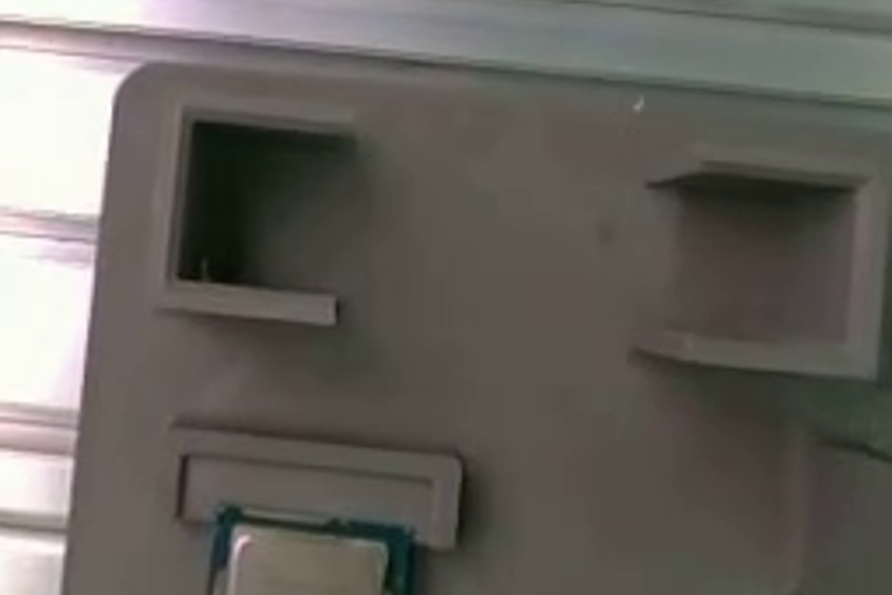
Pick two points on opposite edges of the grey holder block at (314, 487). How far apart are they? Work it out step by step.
True size ≈ 5.4 cm
Opposite edges: (179, 474), (457, 502)
Size in pixels = √((457 - 179)² + (502 - 474)²) = 279 px
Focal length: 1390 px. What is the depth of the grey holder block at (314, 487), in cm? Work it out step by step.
Depth = focal length × true size / size in pixels = 1390 × 5.4 / 279 = 26.9 cm
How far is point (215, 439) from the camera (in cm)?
26.5
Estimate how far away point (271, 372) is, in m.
0.277
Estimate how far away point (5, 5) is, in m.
0.290
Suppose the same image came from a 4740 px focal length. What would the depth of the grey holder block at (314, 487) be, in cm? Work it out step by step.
Depth = focal length × true size / size in pixels = 4740 × 5.4 / 279 = 91.7 cm
